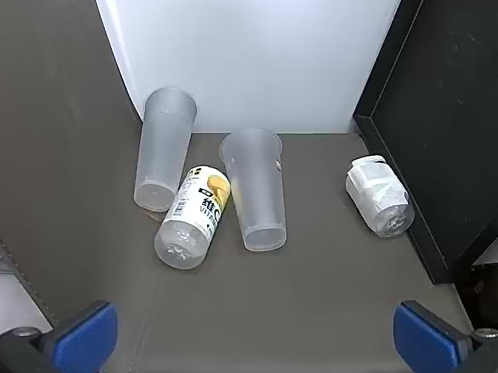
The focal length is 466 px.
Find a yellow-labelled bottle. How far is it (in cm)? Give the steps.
Location: (193, 216)
Endpoints: (171, 207), (215, 229)
Span in the image = √((215 − 171)² + (229 − 207)²) = 49 px
True span ≈ 5.9 cm
Depth = focal length × true span ÷ span in the image = 466 × 5.9 ÷ 49 = 56.1 cm
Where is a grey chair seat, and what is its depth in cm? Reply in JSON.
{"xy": [262, 328], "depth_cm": 49.1}
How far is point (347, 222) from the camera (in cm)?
61.7
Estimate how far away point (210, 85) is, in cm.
71.7
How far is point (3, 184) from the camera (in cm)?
31.2
